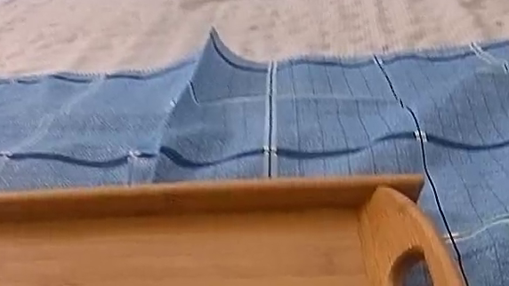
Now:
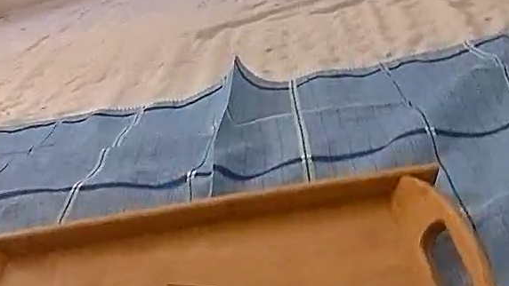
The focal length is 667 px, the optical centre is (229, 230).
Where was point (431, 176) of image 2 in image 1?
[413, 189]
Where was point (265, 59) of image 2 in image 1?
[248, 38]
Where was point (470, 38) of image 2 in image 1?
[477, 40]
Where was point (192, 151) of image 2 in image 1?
[142, 128]
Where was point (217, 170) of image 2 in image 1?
[165, 152]
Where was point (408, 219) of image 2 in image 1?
[379, 241]
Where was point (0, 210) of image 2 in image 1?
out of view
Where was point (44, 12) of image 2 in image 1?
out of view
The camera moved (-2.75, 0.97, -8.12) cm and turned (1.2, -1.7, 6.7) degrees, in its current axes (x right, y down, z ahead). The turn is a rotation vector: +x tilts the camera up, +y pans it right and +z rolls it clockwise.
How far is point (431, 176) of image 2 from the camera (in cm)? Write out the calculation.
Match in image 1: (413, 189)
Lens distortion: too large to triangulate
Estimated depth: about 46.2 cm
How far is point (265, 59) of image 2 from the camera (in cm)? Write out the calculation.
Match in image 1: (248, 38)
Lens distortion: too large to triangulate
Estimated depth: about 81.4 cm
